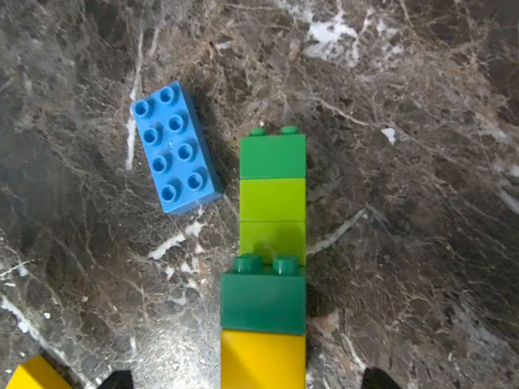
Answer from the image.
Camera's view: is leftward or rightward the way to push the green brick at [262, 295] so it ends up touching the blue brick at [169, 126]? leftward
Which way, right or left in the image, would the blue brick at [169, 126] be shoved if the lime plastic brick at [271, 197] were pushed straight into it? left
Rotate this image 180 degrees: would the lime plastic brick at [271, 197] then appear higher than the blue brick at [169, 126]? yes
In image coordinates where y increases downward, which object has the bigger y value: the blue brick at [169, 126] or the lime plastic brick at [271, 197]? the lime plastic brick
